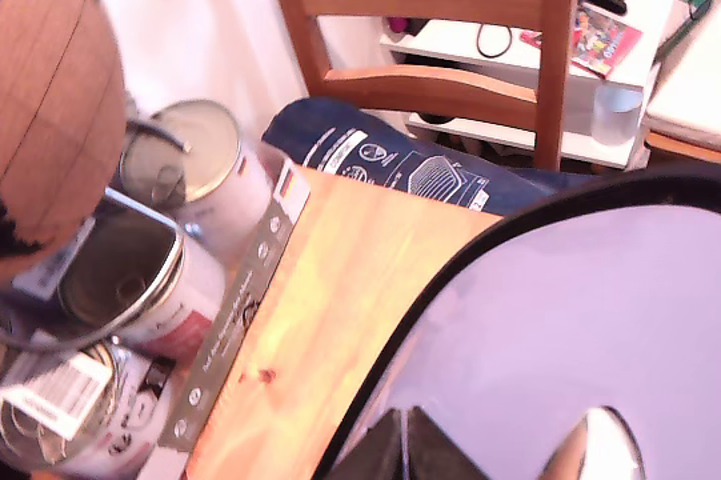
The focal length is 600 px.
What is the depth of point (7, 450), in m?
0.399
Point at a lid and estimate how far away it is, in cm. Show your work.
Pixel: (165, 175)
Edge pixels: (123, 182), (236, 125)
Span in pixels = sqrt((236 - 123)^2 + (182 - 125)^2) = 127 px
Real span ≈ 9.7 cm
Distance = focal length * real span / span in pixels = 600 * 9.7 / 127 = 45.8 cm
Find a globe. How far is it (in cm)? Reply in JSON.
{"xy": [37, 98], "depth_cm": 26.0}
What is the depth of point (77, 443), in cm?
39.2
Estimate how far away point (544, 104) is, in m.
0.685
